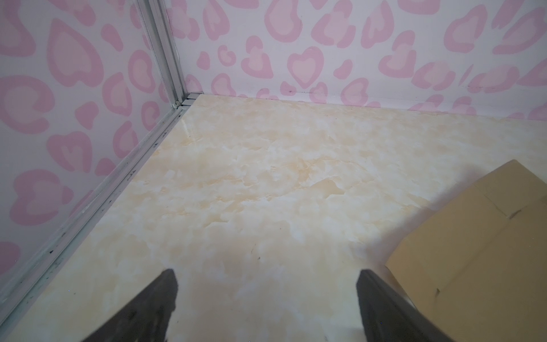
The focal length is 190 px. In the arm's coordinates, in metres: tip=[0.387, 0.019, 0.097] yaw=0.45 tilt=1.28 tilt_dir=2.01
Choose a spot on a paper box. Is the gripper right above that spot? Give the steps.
Paper box: pixel (480, 251)
Spot straight below the gripper: (265, 321)
Offset right in the image: about 0.225 m
Offset up in the image: about 0.055 m
Image right, in the arm's axes = (cos(yaw), sin(yaw)) = (cos(0.45), sin(0.45)) = (0.900, 0.435)
Image up, in the arm's axes = (-sin(yaw), cos(yaw)) = (-0.435, 0.900)
Move = offset right * image right + offset up * image up = 0.225 * (0.900, 0.435) + 0.055 * (-0.435, 0.900) = (0.179, 0.147) m
New position = tip + move = (0.387, 0.019) + (0.179, 0.147) = (0.566, 0.166) m
Length of the move = sqrt(0.179^2 + 0.147^2) = 0.232 m
Lined up (within 0.02 m)? 0.232 >= 0.02, so no
